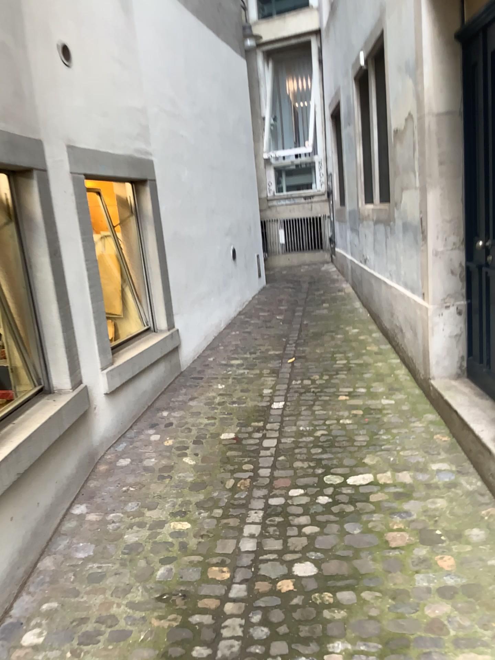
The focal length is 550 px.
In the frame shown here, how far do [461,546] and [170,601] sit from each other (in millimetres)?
1188

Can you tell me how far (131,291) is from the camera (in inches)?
167

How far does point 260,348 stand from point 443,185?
220cm

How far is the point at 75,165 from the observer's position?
3119mm

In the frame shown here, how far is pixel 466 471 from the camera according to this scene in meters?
2.74

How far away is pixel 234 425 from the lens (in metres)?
3.50

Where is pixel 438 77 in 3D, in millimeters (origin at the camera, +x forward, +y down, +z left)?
(3111, -1396, -1092)

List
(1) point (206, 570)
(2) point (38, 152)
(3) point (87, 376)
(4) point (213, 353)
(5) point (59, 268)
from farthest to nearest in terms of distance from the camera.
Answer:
(4) point (213, 353), (3) point (87, 376), (5) point (59, 268), (2) point (38, 152), (1) point (206, 570)

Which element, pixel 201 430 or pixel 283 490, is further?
pixel 201 430

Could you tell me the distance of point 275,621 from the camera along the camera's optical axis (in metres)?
1.99

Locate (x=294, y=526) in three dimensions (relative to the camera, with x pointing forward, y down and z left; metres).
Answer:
(2.49, 0.92, -0.22)

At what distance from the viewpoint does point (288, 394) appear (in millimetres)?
3885

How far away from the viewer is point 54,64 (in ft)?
9.66

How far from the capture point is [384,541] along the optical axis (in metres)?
2.31

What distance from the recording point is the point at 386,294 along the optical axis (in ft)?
15.0

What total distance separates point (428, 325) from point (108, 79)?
2.58m

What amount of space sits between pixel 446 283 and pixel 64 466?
2.44 meters

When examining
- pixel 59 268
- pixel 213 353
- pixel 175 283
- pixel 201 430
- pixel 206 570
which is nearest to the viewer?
pixel 206 570

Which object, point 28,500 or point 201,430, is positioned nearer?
point 28,500

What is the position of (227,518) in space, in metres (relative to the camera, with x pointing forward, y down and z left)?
(2.60, 0.93, 0.09)

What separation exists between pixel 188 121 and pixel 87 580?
3.95 m

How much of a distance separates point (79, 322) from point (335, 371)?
6.71ft

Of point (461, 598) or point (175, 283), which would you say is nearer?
point (461, 598)
